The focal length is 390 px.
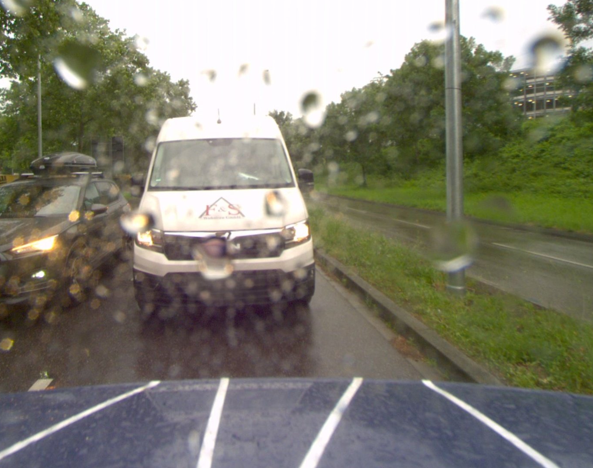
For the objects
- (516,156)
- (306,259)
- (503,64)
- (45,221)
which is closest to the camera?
(306,259)

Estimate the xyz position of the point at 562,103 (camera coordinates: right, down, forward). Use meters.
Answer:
(7.97, -4.12, 13.48)

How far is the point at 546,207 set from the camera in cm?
1831

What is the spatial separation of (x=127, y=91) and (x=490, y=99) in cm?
2008

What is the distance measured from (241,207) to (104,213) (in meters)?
3.32

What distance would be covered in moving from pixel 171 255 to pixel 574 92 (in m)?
14.2

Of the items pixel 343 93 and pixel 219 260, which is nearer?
pixel 219 260

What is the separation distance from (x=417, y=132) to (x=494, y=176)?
8525 millimetres

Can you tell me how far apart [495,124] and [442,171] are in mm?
16061

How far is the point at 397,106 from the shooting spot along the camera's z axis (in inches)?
1024

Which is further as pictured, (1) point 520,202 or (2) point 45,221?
(1) point 520,202

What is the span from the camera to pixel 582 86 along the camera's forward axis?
1349 centimetres

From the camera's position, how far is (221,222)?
4.02m

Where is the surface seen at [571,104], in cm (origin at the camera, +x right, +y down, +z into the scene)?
(815, -405, 1337)

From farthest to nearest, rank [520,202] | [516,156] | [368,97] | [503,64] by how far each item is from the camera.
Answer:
[368,97] → [516,156] → [503,64] → [520,202]

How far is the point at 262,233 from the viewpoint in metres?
3.93

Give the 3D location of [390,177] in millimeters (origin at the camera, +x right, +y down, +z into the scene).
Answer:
(10224, -6630, 47705)

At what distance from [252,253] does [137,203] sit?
1.76m

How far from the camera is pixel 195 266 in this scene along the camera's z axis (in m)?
3.71

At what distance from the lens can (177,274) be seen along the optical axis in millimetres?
3667

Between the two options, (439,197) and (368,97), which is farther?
(368,97)

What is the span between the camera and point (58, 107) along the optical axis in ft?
64.0

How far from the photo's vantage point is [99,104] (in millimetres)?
19610
